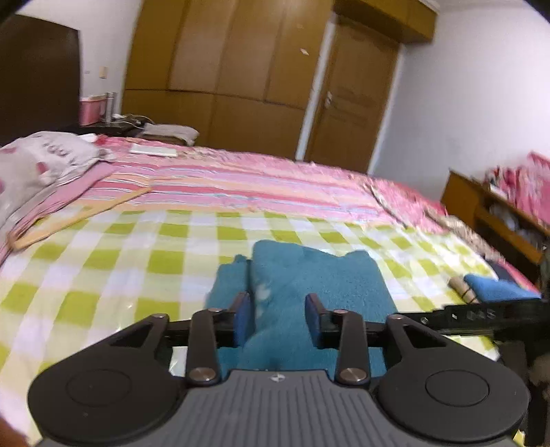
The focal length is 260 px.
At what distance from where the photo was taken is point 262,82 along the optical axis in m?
1.91

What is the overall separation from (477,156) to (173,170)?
2.27m

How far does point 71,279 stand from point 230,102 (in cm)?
206.6

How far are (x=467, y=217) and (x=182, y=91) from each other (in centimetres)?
236.7

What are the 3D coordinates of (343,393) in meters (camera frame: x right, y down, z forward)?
(0.016, 0.038, 0.053)

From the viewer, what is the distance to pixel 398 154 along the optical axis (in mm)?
2669

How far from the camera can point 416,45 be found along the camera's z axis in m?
2.13

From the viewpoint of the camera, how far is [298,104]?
2.08 metres

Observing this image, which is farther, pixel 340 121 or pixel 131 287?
pixel 340 121

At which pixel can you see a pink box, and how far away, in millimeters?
[92,111], 1005 millimeters

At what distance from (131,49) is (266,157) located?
1710 millimetres

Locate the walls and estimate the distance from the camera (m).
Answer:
(474, 102), 1.548 m

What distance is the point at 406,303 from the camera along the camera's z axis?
404mm

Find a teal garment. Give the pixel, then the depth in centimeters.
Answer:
(309, 275), 29.3 centimeters

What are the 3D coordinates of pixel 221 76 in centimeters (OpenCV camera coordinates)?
(-46.3, -135.4, 180.2)

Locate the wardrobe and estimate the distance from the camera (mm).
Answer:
(226, 69), 1776 mm

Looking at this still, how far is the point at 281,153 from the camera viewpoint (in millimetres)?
2296

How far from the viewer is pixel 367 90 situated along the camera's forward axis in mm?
2580

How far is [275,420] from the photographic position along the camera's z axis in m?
0.04

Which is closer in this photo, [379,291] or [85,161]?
[379,291]

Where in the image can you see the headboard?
(37,75)

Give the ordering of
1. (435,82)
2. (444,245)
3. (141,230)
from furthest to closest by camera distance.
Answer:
(435,82)
(444,245)
(141,230)

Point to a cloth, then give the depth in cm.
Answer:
(120, 261), 34.0 cm
